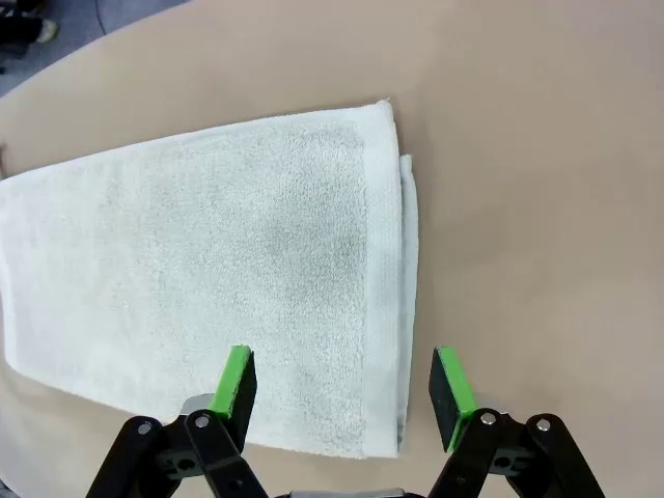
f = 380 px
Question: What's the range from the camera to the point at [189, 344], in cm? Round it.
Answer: roughly 22 cm

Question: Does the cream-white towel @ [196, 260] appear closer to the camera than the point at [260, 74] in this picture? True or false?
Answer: false

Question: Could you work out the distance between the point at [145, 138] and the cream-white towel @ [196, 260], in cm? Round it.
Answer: roughly 8 cm

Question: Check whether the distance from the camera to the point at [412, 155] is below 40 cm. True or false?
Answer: true

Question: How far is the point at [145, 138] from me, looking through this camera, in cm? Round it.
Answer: roughly 20 cm

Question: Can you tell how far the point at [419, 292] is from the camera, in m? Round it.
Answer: roughly 0.18 m

